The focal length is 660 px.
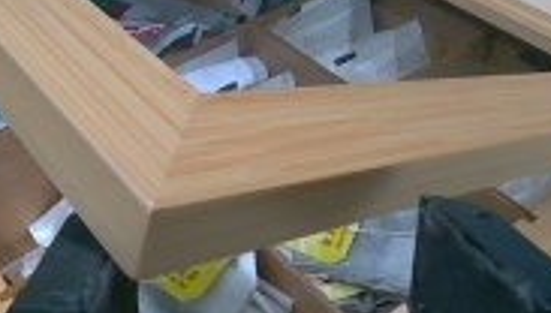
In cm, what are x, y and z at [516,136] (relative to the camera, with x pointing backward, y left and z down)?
(-13.8, -4.8, -0.4)

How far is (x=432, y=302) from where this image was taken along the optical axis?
0.289ft

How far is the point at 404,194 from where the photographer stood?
109 mm

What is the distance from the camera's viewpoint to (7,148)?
23.1 centimetres

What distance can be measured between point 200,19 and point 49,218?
0.101 m

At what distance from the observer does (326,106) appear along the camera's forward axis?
0.109m

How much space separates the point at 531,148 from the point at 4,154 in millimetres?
176

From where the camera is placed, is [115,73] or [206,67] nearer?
[115,73]

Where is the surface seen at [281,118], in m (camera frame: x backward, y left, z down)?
(-0.098, -0.001, -0.005)

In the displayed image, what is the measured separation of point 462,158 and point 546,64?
0.165m

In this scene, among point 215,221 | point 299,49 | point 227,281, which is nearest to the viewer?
point 215,221

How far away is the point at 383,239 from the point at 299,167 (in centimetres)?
13.2

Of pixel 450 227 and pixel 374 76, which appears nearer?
pixel 450 227

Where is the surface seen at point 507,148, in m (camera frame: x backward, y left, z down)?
(-0.135, -0.046, -0.001)

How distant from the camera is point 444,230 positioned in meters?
0.086

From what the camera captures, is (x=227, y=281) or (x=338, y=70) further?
(x=338, y=70)

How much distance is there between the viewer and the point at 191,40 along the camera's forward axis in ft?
0.866

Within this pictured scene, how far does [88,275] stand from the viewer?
75mm

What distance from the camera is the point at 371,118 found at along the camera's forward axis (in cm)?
11.2

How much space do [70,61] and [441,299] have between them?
0.202ft

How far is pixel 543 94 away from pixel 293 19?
0.134 meters

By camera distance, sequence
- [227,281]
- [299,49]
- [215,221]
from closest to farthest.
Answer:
[215,221]
[227,281]
[299,49]

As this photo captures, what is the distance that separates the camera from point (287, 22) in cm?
28.7
